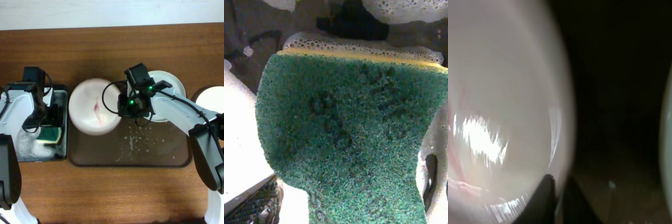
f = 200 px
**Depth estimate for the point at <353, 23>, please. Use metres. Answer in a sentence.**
The point at <353, 23> sits 0.083 m from the camera.

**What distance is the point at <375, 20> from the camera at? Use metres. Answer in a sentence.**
The point at <375, 20> is at a depth of 0.082 m.

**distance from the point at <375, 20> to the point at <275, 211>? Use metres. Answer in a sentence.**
Taking depth into account, the point at <375, 20> and the point at <275, 211> are 0.092 m apart.

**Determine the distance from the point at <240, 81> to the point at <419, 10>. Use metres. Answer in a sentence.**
The actual distance between the point at <240, 81> and the point at <419, 10> is close to 0.085 m.

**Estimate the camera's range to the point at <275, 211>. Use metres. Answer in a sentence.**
The depth of the point at <275, 211> is 0.092 m.

